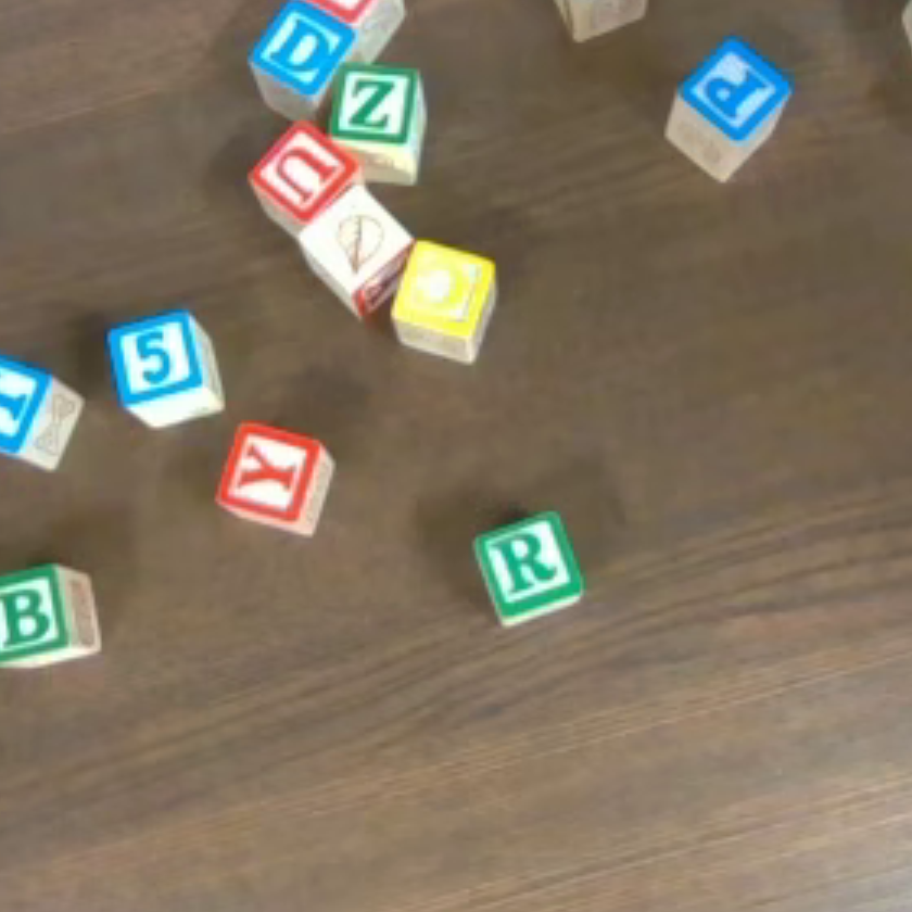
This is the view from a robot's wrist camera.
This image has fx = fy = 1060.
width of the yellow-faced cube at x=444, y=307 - 3.2 cm.
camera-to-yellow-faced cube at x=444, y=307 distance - 37.2 cm.
